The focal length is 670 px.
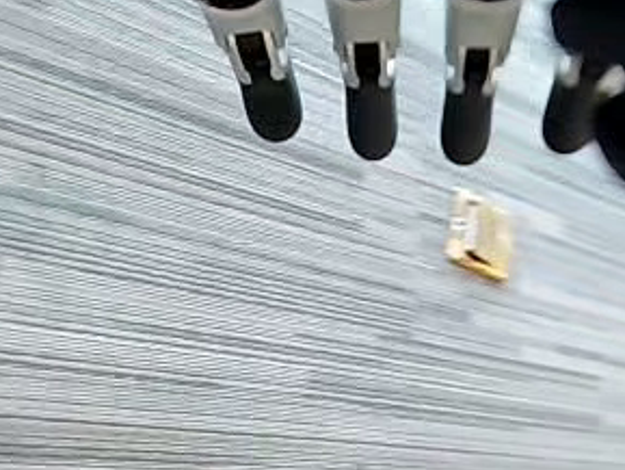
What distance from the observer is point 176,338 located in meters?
0.700

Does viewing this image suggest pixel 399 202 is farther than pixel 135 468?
Yes

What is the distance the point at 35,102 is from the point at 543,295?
64.8 centimetres

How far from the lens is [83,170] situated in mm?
693

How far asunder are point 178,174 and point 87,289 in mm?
140

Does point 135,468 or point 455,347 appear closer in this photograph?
point 135,468

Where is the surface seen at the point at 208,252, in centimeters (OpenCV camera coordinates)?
(-10.0, 1.9, 72.9)

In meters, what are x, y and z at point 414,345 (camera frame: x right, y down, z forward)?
(0.122, 0.136, 0.819)

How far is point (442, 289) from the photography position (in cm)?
85.2

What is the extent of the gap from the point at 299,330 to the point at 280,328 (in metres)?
0.023

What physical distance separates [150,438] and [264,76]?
1.863ft

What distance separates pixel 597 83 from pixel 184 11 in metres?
0.696

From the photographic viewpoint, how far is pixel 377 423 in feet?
2.550

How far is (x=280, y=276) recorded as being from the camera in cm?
75.9

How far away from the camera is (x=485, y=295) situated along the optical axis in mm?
881

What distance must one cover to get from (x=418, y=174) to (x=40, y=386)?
0.471 meters

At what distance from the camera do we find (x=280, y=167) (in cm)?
78.3

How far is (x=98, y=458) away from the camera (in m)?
0.652

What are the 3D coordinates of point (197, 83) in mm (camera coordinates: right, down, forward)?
(-112, -155, 756)

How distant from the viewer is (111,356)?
672 millimetres
